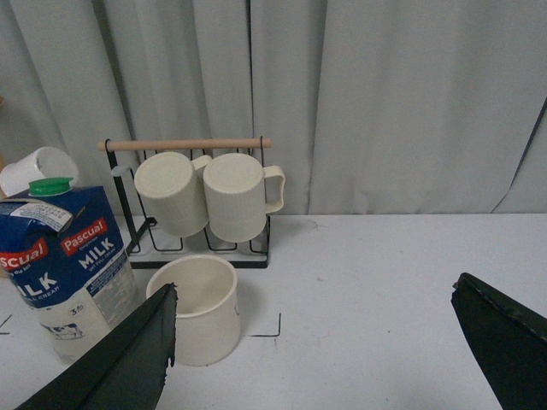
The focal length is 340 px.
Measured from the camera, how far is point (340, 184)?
23.04 inches

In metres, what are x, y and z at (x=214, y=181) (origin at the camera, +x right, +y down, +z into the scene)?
(-0.071, -0.033, 0.412)

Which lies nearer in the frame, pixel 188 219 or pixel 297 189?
pixel 188 219

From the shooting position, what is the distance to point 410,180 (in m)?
0.58

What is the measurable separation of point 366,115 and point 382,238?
20.2 centimetres

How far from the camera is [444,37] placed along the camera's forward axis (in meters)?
0.45

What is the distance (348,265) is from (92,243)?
34.5 centimetres

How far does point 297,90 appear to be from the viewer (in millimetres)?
492

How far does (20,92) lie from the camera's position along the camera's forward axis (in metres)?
0.51

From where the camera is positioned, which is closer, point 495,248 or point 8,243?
point 8,243

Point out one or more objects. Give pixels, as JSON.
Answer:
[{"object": "black wire rack", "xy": [197, 264]}]

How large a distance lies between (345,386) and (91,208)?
0.30m

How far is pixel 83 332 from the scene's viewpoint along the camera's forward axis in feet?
1.08

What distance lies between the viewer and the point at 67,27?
1.469ft

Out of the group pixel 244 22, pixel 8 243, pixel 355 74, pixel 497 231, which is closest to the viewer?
pixel 8 243

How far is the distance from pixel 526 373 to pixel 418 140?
508mm

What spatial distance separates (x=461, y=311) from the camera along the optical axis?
9.7 cm

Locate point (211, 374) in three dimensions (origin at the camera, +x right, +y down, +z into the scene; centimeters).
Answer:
(-6.6, 17.7, 36.1)
